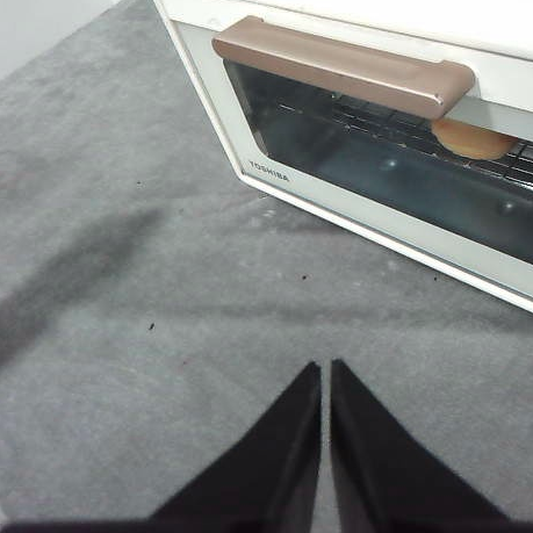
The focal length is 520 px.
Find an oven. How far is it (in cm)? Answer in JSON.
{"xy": [531, 131], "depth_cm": 22.5}
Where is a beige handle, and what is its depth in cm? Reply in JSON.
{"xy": [423, 88], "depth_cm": 21.1}
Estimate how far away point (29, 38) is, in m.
0.70
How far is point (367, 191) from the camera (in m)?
0.36
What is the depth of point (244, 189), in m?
0.47
